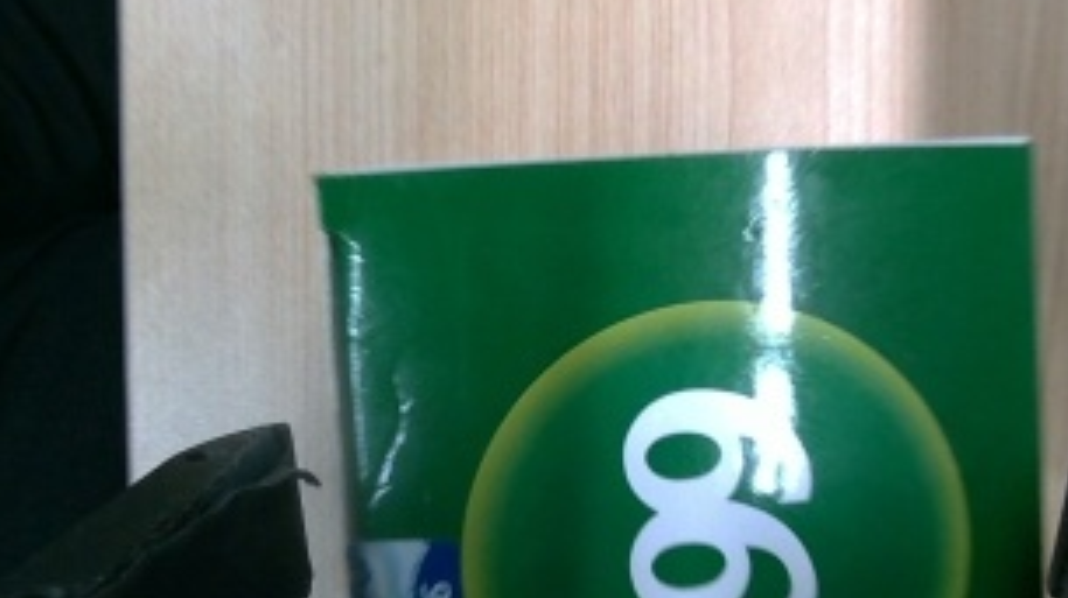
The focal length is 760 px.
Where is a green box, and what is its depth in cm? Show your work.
Location: (576, 302)
Edges: (353, 501), (1039, 482)
Size in pixels = √((1039 - 353)² + (501 - 482)²) = 686 px
Real size ≈ 7.3 cm
Distance from the camera = focal length × real size / size in pixels = 760 × 7.3 / 686 = 8.1 cm
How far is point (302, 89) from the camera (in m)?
0.147
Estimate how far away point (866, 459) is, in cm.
8.0
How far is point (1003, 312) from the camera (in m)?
0.081
